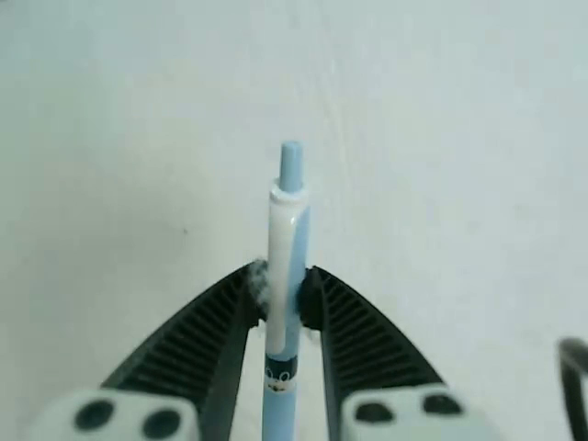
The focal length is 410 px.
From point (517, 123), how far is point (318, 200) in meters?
0.131

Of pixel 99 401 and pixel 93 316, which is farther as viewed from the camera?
pixel 93 316

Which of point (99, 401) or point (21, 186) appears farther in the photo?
point (21, 186)

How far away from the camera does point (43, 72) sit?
28.4cm

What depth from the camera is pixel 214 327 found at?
0.329ft

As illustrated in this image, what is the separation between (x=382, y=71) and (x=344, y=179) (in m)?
0.074

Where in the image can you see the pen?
(286, 220)

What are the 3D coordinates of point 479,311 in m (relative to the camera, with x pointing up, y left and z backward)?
(-0.054, -0.104, -0.245)

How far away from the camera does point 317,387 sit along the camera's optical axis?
24.7 centimetres

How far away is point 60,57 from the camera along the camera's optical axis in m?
0.284

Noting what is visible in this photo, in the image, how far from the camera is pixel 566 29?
25.7 centimetres

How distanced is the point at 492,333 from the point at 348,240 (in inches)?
3.94

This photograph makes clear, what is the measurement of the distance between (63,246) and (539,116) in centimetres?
31.2

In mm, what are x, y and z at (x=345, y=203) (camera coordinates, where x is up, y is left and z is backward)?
(11, -27, -259)

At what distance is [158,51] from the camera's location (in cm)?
27.8

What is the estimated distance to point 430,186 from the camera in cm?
25.5

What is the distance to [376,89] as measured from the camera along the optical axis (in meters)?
0.264
